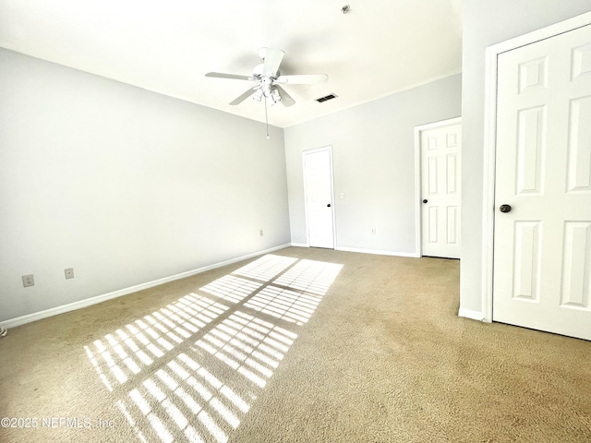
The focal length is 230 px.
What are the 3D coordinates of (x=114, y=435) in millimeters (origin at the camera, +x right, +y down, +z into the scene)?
(-879, 1035, 1122)

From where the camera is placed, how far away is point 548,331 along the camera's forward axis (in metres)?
1.69

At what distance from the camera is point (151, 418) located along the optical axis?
1199mm

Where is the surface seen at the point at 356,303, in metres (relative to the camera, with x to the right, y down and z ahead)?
(0.63, 0.84, 2.39)

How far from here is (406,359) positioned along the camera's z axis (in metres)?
1.53

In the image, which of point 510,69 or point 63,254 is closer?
point 510,69

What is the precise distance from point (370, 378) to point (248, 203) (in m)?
3.65

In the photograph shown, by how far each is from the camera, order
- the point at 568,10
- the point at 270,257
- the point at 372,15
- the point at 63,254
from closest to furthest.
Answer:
the point at 568,10 < the point at 372,15 < the point at 63,254 < the point at 270,257

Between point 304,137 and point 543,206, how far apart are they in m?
4.03

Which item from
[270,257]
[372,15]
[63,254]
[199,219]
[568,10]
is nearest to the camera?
[568,10]

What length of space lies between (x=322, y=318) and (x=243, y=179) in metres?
3.10

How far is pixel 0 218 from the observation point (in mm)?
2221

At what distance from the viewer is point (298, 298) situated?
2588 millimetres

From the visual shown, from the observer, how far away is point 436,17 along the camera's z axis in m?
2.14

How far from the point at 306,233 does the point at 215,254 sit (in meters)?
2.06

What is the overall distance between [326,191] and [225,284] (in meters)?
2.76

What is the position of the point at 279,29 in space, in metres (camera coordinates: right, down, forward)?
(-0.15, -1.83, 2.20)

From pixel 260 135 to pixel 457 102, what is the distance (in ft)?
11.0

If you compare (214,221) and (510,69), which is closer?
(510,69)

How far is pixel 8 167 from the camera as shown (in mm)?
2258

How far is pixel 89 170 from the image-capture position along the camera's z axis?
271 cm

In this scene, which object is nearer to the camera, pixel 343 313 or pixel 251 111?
pixel 343 313

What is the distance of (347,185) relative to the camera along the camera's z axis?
449cm
